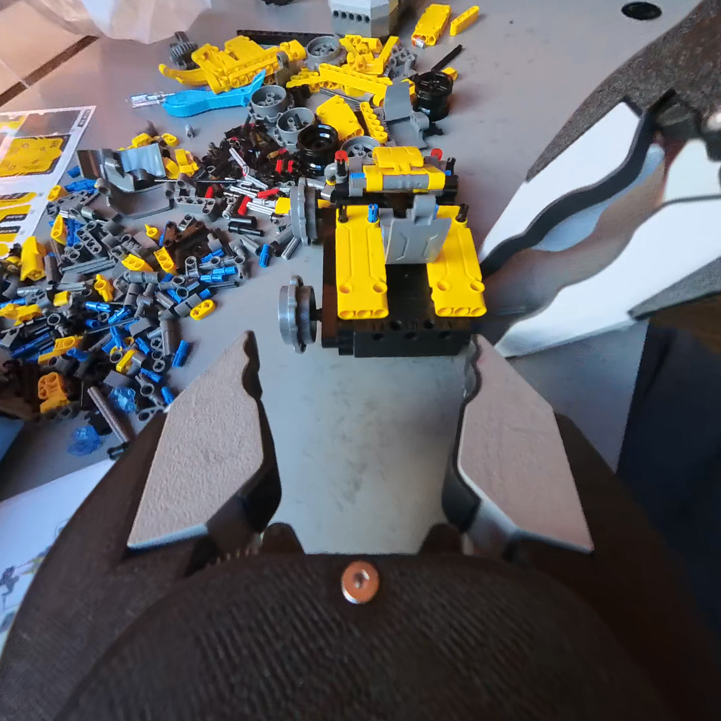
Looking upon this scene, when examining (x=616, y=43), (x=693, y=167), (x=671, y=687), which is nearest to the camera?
(x=671, y=687)

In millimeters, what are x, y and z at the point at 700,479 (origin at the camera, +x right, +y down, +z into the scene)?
(247, 86, 226)

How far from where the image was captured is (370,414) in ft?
0.566

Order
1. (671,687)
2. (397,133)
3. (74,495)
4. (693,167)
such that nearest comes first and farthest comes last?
1. (671,687)
2. (693,167)
3. (74,495)
4. (397,133)

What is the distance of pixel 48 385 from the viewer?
0.186 metres

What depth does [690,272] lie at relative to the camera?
0.106 meters

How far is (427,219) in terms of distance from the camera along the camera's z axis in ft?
0.438

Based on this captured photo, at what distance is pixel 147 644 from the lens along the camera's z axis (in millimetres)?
44

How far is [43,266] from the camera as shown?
0.733 ft

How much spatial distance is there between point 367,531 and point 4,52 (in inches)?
24.13

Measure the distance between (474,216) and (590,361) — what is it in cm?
12.1

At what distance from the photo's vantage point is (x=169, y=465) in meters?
0.073

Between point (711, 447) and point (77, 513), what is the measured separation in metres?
0.362

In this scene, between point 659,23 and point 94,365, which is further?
point 659,23

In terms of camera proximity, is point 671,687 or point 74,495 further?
point 74,495

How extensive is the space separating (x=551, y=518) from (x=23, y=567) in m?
0.230

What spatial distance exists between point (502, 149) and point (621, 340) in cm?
17.1

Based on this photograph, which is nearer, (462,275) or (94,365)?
(462,275)

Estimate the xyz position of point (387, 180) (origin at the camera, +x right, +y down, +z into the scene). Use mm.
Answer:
(14, -91, 160)

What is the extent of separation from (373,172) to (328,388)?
115 millimetres

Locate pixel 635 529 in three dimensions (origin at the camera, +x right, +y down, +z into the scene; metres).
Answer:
(0.053, 0.032, 0.060)

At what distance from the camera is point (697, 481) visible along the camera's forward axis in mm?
227

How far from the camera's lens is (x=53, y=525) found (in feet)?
0.527
